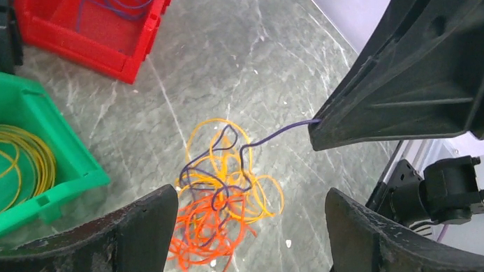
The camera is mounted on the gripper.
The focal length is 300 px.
Operator: My fingers vs the glossy plastic green bin at column 9, row 100: how far apart, left to right? A rough figure will do. Tell me briefly.
Robot: 22 cm left, more or less.
Operator: Along the gripper's pointing direction, would the glossy plastic green bin at column 9, row 100 lie beyond a 7 cm advance?
Robot: yes
